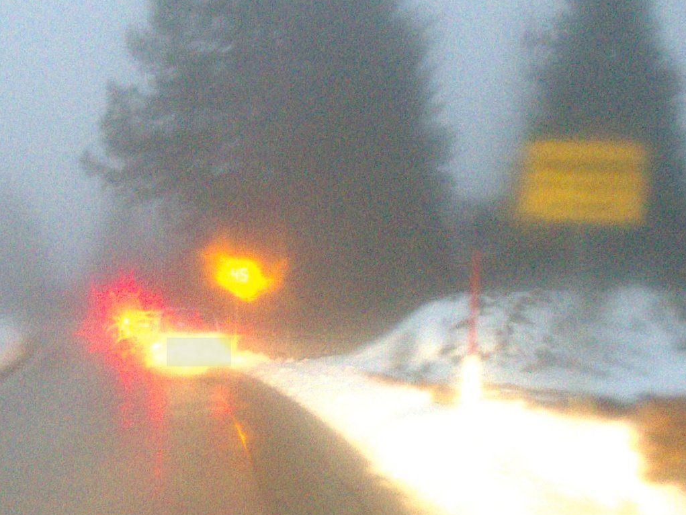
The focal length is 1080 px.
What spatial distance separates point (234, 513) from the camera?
7737 millimetres

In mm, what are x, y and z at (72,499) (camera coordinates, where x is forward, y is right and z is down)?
(8335, -2119, 1816)

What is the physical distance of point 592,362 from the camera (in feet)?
68.4

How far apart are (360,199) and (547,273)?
209 inches

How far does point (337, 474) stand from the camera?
9.78 m

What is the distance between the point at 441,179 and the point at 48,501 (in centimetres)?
382

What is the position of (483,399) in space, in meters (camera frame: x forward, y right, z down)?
(10.90, 1.39, 1.35)

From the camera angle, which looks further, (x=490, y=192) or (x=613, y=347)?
(x=613, y=347)

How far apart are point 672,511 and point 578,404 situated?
298 cm

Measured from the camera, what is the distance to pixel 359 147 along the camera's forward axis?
27.6m

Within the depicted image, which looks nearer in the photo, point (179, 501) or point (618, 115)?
point (179, 501)

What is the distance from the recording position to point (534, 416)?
31.6 ft

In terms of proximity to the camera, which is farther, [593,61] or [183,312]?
[593,61]

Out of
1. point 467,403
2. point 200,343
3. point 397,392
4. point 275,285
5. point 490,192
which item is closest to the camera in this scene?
point 490,192

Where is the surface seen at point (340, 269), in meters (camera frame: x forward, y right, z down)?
(27.16, -0.05, 0.29)

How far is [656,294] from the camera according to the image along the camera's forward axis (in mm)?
23931

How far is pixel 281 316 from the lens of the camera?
88.2 feet

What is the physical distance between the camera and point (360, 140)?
1087 inches

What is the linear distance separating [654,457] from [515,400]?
3.09 m

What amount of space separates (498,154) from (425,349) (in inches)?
479

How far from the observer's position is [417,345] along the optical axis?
66.6ft

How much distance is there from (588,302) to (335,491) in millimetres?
14497

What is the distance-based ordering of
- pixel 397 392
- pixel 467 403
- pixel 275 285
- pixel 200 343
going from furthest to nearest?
pixel 275 285
pixel 200 343
pixel 397 392
pixel 467 403
